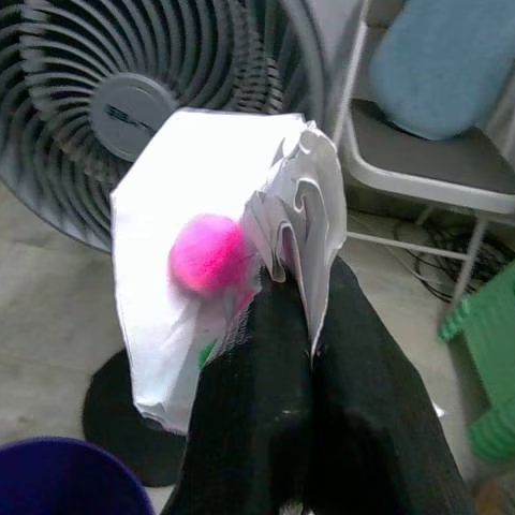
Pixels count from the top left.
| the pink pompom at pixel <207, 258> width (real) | 20 millimetres |
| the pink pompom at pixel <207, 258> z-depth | 112 millimetres |
